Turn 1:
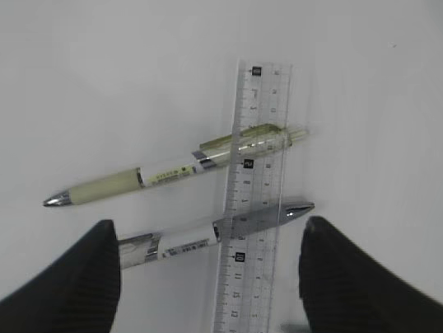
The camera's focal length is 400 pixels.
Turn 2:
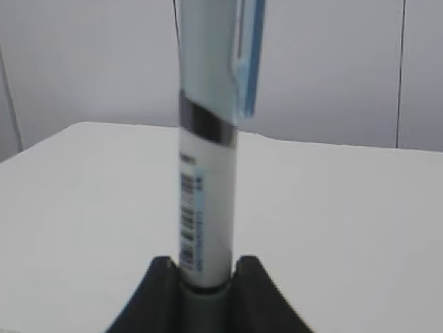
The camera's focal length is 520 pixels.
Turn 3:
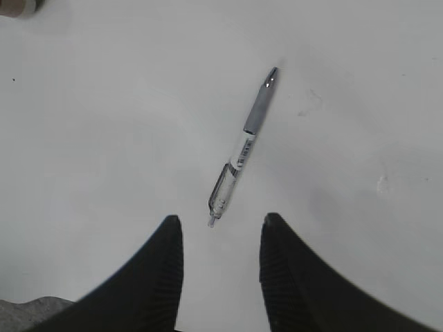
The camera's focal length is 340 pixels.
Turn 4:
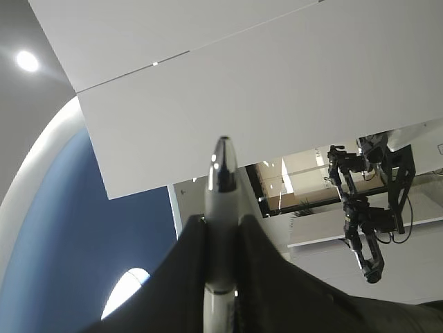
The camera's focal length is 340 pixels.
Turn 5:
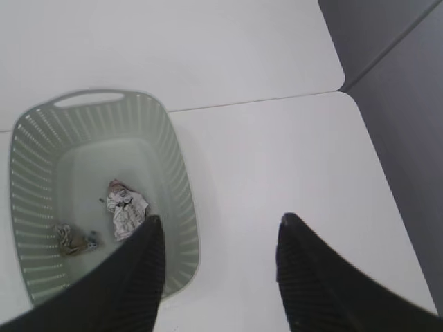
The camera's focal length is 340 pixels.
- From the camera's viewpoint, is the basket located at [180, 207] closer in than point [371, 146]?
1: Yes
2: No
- 1
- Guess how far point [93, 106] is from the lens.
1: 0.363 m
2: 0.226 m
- 1
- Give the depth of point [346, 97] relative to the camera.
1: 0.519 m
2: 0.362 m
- 1
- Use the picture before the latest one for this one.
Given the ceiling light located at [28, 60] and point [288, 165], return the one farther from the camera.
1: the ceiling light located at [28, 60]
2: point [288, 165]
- 2
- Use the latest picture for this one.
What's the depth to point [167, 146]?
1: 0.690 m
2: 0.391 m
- 2
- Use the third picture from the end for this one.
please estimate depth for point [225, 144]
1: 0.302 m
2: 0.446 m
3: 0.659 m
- 1
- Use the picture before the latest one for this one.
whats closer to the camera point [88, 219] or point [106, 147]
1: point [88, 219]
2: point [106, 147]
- 2
